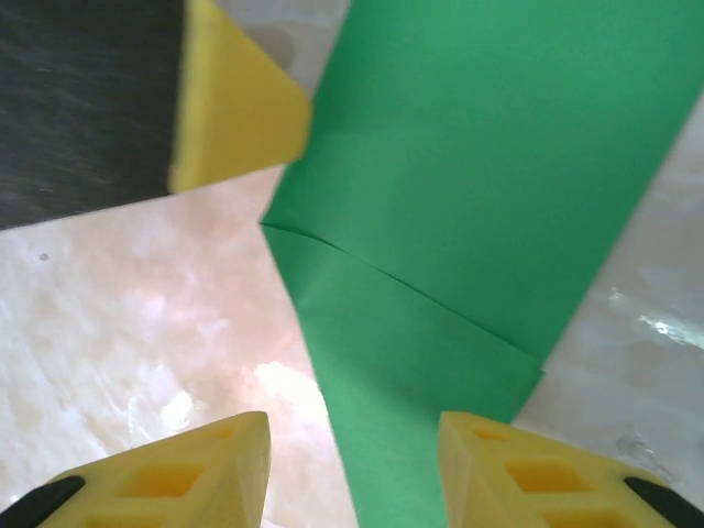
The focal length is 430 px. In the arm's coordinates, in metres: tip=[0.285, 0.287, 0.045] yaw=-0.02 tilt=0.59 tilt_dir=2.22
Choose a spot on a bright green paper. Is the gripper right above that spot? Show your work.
Bright green paper: at (492, 138)
Going straight down, the gripper lands at: (404, 387)
Gap right in the picture ≈ 0.026 m
Gap up in the picture ≈ 0.071 m
Picture right, in the arm's axes = (cos(yaw), sin(yaw)) = (cos(-0.02), sin(-0.02)) = (1.000, -0.020)
Picture up, in the arm's axes = (-sin(yaw), cos(yaw)) = (0.020, 1.000)
Move = gap right × picture right + gap up × picture up = 0.026 × (1.000, -0.020) + 0.071 × (0.020, 1.000) = (0.027, 0.070) m
Goal = tip + move = (0.285, 0.287) + (0.027, 0.070) = (0.312, 0.357) m
Length of the move = √(0.027² + 0.070²) = 0.075 m
Lined up (within 0.02 m)? 0.075 ≥ 0.02, so no
